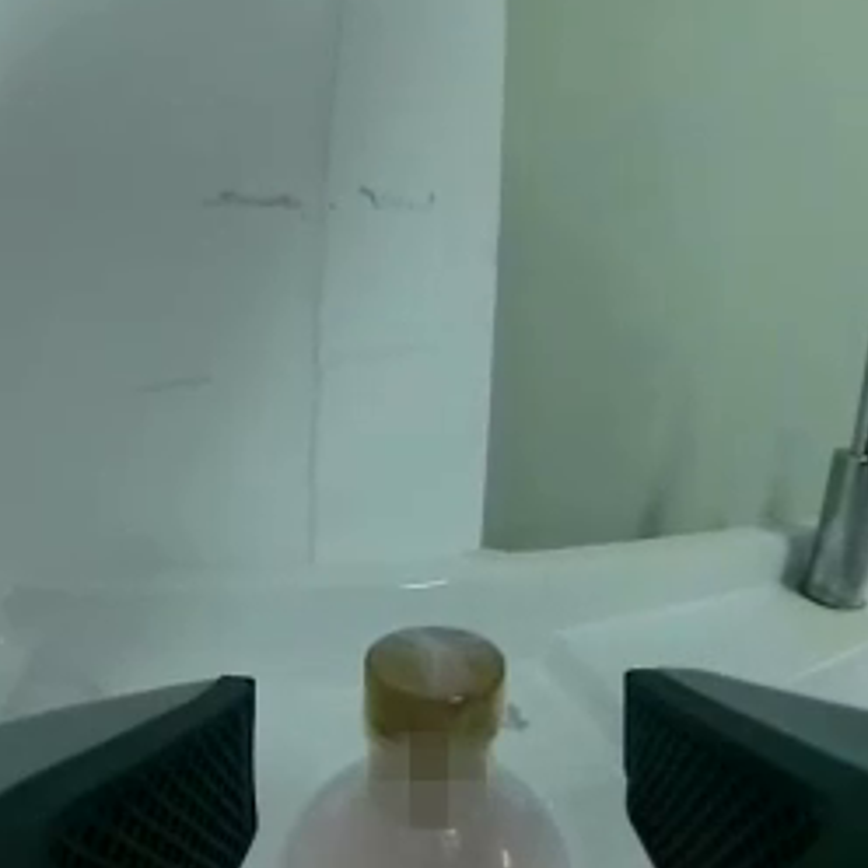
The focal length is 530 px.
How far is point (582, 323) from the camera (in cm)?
46.0
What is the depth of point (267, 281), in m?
0.247
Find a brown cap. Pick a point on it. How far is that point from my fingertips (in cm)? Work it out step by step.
Where the fingertips would meet: pixel (478, 671), depth ~ 11.0 cm
Brown cap: pixel (428, 680), depth ~ 9.7 cm
Ahead = object depth - fingertip depth = 9.7 - 11.0 = -1.3 cm
Right of the fingertips ~ -1.1 cm
Down from the fingertips ~ -0.4 cm
Straight-line distance = sqrt(ahead**2 + right**2 + down**2) = sqrt((-1.3)**2 + (-1.1)**2 + (-0.4)**2) = 1.7 cm
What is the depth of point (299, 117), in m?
0.241
